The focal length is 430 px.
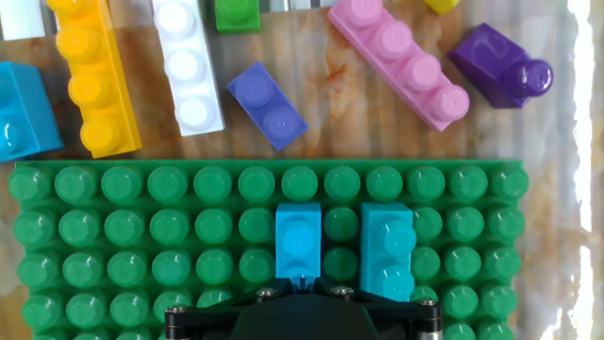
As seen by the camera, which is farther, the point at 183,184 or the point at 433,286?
the point at 433,286

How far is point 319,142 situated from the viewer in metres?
0.349

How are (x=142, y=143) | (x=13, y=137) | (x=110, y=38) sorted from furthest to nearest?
(x=142, y=143) → (x=110, y=38) → (x=13, y=137)

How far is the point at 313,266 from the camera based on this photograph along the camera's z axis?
293 millimetres

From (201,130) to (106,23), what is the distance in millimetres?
103

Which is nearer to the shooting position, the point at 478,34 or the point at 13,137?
the point at 13,137

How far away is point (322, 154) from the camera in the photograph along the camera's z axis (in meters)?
0.351

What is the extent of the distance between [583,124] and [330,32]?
23.0 centimetres

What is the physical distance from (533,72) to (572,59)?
9.1 cm

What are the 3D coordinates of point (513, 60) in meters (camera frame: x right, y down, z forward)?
(0.152, -0.084, 0.312)

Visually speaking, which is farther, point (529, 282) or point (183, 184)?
point (529, 282)

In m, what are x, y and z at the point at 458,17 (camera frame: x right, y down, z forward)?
(0.122, -0.127, 0.343)

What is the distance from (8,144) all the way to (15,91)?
38 mm

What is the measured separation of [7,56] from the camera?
0.321m

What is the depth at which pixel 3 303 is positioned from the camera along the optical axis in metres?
0.348

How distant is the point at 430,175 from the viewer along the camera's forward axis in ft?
1.035

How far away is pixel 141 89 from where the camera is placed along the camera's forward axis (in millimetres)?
332

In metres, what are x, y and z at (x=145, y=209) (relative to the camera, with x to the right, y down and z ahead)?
(-0.120, 0.025, 0.322)

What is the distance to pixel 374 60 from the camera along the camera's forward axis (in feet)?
1.065

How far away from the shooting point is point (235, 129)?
0.342 m

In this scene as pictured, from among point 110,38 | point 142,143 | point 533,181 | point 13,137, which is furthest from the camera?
point 533,181

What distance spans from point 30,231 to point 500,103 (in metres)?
0.364

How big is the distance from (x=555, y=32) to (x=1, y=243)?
0.481 metres
